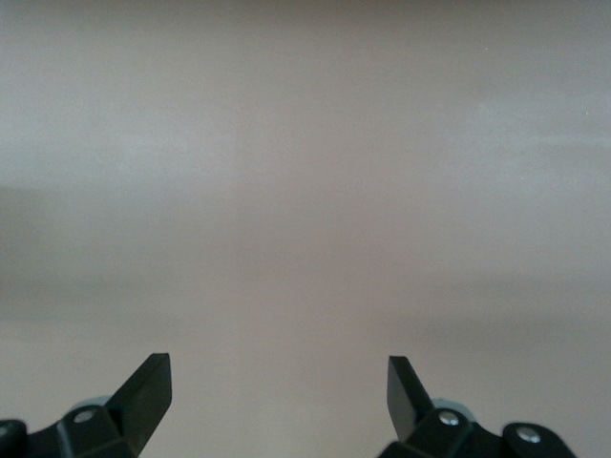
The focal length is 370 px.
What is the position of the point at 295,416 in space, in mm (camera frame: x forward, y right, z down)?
(598, -20, 303)

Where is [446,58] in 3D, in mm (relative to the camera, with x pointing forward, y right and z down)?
(542, 204, -254)

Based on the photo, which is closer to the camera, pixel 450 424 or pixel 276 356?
pixel 450 424

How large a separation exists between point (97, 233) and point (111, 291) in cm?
9.7

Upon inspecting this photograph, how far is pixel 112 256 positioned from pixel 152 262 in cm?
6.7

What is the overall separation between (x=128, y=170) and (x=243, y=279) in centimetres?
25.1

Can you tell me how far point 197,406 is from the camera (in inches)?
23.84

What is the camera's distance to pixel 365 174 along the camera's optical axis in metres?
0.562

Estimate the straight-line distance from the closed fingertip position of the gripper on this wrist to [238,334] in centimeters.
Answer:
45.3

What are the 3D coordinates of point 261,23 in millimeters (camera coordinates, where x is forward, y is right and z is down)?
(551, -70, -312)

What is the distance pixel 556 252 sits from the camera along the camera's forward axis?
1.822ft

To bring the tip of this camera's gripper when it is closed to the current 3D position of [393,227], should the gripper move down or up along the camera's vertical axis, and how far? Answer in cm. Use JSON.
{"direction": "up", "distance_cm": 6.4}

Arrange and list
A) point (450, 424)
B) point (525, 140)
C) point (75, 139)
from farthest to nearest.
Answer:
point (75, 139)
point (525, 140)
point (450, 424)

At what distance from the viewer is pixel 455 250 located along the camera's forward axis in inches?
22.18

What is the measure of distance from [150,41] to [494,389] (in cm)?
76.2

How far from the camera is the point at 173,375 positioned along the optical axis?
60.3 centimetres

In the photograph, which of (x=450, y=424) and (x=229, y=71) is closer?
(x=450, y=424)

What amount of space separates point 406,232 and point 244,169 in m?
0.266

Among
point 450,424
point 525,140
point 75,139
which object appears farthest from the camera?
point 75,139

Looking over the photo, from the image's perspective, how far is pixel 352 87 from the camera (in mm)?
552

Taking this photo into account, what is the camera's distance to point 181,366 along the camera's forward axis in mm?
601

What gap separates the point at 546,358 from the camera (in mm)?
569

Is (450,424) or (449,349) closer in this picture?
(450,424)

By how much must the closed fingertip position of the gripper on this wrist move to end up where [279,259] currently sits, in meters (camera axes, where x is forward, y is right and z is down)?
(0.415, -0.034, -0.015)

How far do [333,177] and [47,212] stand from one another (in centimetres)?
46.5

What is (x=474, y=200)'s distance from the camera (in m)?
0.556

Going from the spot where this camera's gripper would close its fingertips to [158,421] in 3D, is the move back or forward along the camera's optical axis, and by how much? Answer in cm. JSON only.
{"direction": "back", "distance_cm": 2.7}
